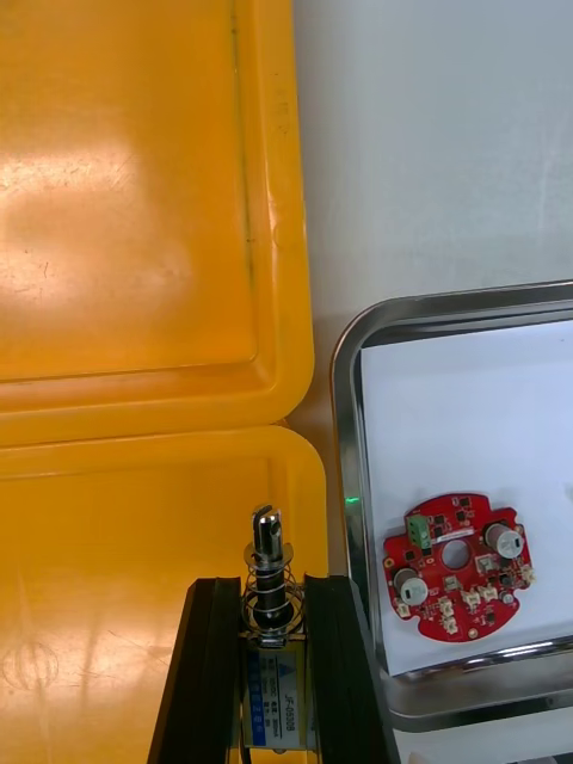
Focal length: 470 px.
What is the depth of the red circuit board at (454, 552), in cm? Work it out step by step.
True size ≈ 9.1 cm
Opposite edges: (443, 495), (473, 639)
Apparent size = sqrt((473 - 443)^2 + (639 - 495)^2) = 147 px
Depth = focal length * true size / apparent size = 470 * 9.1 / 147 = 29.1 cm
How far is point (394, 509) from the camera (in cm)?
28.4
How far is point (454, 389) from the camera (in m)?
0.277
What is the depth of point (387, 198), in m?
0.261
